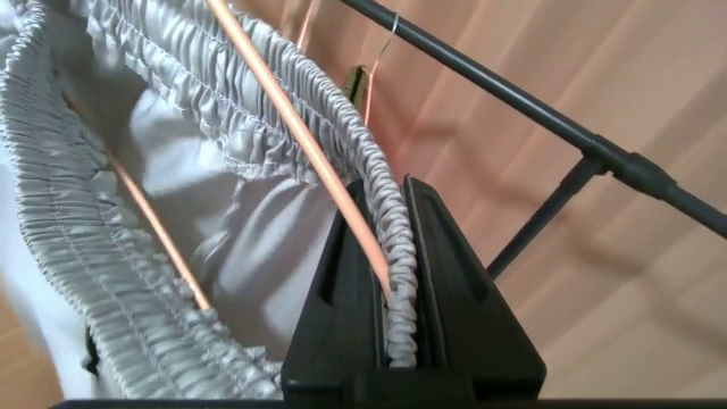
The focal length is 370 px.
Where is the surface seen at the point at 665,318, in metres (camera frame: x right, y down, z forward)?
(0.524, 0.199, 0.629)

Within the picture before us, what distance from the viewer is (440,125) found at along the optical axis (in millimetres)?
657

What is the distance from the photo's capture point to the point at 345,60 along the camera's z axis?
0.676 m

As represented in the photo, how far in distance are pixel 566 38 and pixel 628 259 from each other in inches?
14.76

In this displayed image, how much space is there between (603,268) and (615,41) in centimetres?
37.0

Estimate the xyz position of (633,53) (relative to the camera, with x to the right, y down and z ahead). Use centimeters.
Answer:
(35.7, -19.6, 48.0)

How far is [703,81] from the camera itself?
46.0cm

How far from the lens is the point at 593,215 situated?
60.0cm

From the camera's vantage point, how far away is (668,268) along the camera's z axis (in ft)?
1.931

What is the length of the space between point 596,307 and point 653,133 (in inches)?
13.09

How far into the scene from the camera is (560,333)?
73.3cm

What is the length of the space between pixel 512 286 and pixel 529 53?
435 millimetres

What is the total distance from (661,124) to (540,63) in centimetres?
18.2

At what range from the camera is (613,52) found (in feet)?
1.601

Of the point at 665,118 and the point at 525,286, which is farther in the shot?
the point at 525,286

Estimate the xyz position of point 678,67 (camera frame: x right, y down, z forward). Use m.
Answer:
(0.405, -0.172, 0.466)

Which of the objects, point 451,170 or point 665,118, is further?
point 451,170

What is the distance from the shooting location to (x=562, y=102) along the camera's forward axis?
0.545 meters

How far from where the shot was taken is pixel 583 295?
0.676 m

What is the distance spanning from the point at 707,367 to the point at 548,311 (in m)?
0.259
